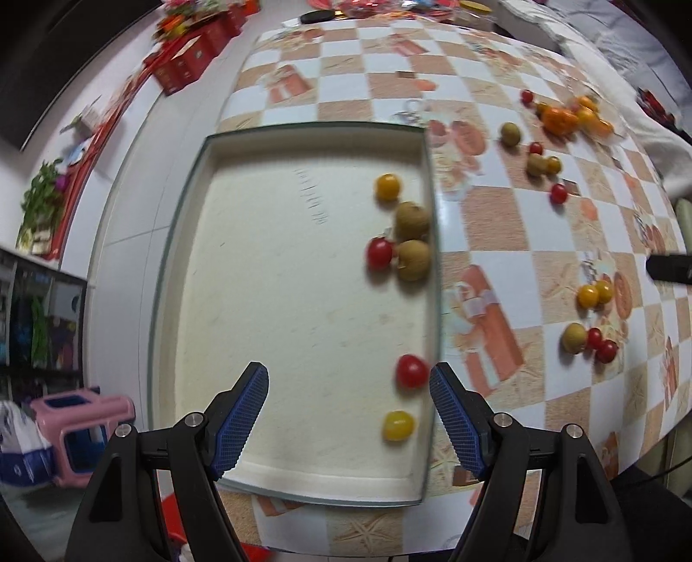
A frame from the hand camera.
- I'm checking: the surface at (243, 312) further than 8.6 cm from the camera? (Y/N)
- Y
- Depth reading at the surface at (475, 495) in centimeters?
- 16 cm
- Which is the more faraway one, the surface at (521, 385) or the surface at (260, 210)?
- The surface at (260, 210)
